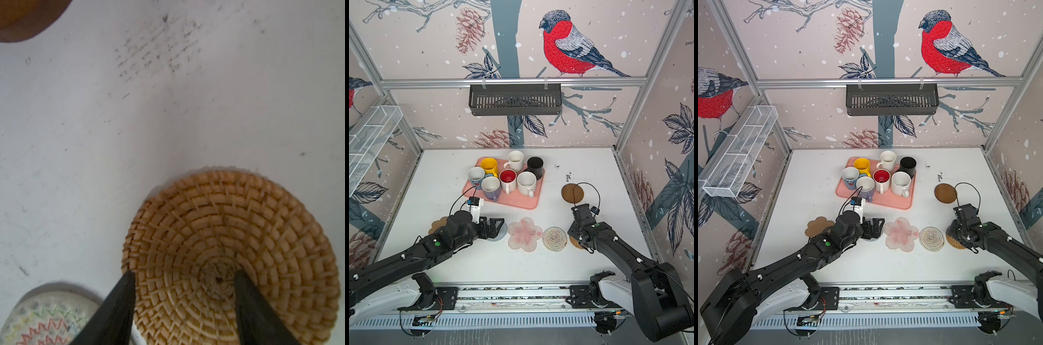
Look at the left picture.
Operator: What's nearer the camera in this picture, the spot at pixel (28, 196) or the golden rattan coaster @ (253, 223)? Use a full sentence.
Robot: When the spot at pixel (28, 196) and the golden rattan coaster @ (253, 223) are compared by distance to the camera, the closer is the golden rattan coaster @ (253, 223).
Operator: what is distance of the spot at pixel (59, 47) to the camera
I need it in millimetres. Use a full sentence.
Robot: The spot at pixel (59, 47) appears at a camera distance of 114 mm.
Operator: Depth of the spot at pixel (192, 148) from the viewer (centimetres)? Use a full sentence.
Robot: The estimated depth of the spot at pixel (192, 148) from the camera is 9.9 cm.
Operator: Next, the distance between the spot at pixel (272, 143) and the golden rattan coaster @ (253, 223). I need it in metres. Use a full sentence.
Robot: The direct distance between the spot at pixel (272, 143) and the golden rattan coaster @ (253, 223) works out to 0.037 m.
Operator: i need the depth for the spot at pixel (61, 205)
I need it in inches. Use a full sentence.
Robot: From the viewpoint of this photo, the spot at pixel (61, 205) is 4.8 in away.
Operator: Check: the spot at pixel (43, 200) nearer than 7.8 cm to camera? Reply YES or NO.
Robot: NO
